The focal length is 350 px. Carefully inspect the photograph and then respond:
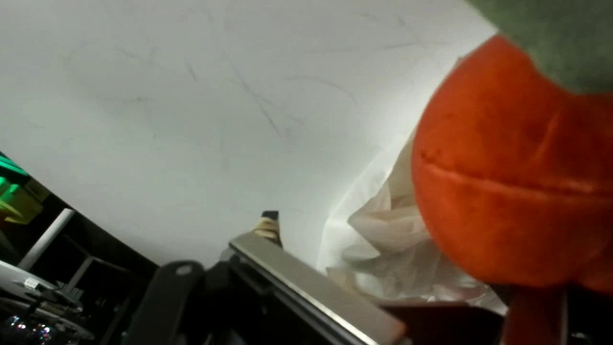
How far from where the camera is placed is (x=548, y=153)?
0.075 meters

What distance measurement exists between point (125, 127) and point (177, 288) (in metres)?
0.132

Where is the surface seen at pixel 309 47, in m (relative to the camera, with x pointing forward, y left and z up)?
(0.128, -0.001, 0.046)

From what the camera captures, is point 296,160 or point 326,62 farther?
point 296,160

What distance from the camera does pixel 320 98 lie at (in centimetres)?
14.4

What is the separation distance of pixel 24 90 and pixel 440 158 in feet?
0.723

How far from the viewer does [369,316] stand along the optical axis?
77 mm

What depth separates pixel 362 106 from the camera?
0.142 metres

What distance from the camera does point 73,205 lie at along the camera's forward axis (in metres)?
0.298

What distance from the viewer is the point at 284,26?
12.4 cm

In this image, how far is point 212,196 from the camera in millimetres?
226

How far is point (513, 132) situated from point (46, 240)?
311.9cm

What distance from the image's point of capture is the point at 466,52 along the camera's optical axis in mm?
114

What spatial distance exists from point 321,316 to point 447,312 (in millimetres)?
35

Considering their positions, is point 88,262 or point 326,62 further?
point 88,262

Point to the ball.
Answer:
(503,192)

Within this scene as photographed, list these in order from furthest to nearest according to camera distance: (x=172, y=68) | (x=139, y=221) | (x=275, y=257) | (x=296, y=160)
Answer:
(x=139, y=221) → (x=296, y=160) → (x=172, y=68) → (x=275, y=257)

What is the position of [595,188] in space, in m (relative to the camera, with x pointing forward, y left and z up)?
(0.072, -0.059, -0.003)
